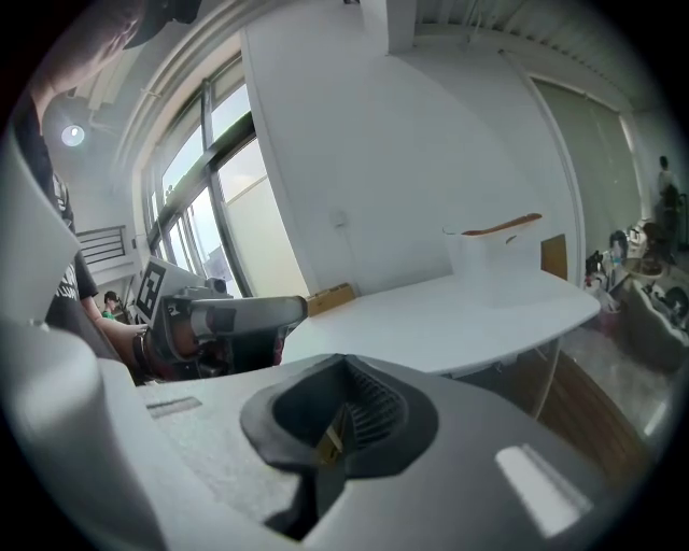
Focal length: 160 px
(1) What's the z-distance of the point at (x=223, y=215) from the camera (m)? Reply in plain English.
Solution: 1.55 metres.
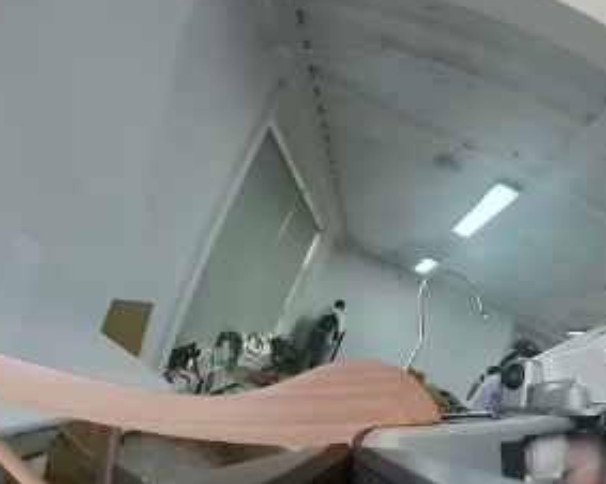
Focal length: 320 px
(2) What's the z-distance of the point at (x=480, y=65) from the camera (m)? Reply in plain English.
Solution: 1.65 metres.
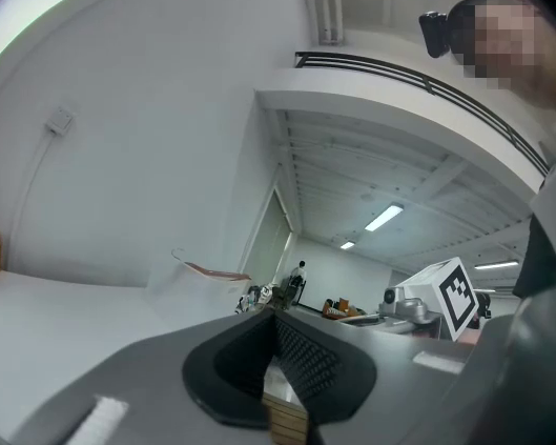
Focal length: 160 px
(3) What's the z-distance of the point at (x=150, y=286) from the camera (m)? Reply in plain English.
Solution: 0.51 metres.
